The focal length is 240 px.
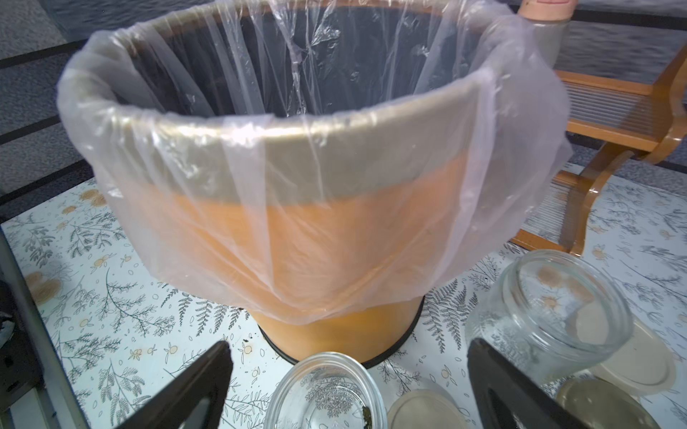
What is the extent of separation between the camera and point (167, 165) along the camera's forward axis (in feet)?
0.264

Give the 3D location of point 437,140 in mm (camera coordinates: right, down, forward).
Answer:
(31, -24, 81)

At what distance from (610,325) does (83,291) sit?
585 mm

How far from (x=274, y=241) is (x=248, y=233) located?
0.035 feet

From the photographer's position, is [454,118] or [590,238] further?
[590,238]

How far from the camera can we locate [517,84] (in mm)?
93

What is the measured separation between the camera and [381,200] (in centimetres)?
8.9

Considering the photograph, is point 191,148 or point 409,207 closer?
point 191,148

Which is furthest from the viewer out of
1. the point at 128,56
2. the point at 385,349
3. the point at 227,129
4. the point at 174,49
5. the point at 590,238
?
the point at 590,238

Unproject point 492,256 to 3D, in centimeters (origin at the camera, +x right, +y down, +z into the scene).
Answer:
(21.0, 5.4, 34.6)

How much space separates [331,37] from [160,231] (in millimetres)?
214

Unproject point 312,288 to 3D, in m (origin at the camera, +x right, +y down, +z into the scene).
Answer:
(-0.017, 0.035, 0.123)

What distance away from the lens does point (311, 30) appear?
0.730 feet

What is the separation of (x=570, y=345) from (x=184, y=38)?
34.2 centimetres

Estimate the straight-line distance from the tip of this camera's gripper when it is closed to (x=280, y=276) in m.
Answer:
0.045

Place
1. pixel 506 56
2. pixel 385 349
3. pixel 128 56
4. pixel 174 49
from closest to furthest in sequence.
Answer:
pixel 506 56, pixel 128 56, pixel 174 49, pixel 385 349

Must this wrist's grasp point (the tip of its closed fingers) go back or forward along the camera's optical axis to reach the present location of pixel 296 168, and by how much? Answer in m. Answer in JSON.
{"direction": "back", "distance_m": 0.020}

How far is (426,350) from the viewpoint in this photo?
0.273m

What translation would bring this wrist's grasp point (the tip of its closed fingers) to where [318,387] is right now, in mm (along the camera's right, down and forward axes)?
(-31, 118, 158)

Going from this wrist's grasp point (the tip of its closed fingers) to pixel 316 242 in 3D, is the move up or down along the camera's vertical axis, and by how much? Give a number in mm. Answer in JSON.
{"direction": "up", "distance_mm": 41}

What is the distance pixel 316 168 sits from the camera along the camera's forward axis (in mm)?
76

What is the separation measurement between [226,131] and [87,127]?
0.057m

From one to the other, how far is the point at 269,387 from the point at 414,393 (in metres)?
0.150

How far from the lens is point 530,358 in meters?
0.190

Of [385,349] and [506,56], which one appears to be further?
[385,349]

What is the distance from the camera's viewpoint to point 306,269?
0.366ft

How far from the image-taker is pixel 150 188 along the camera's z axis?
90mm
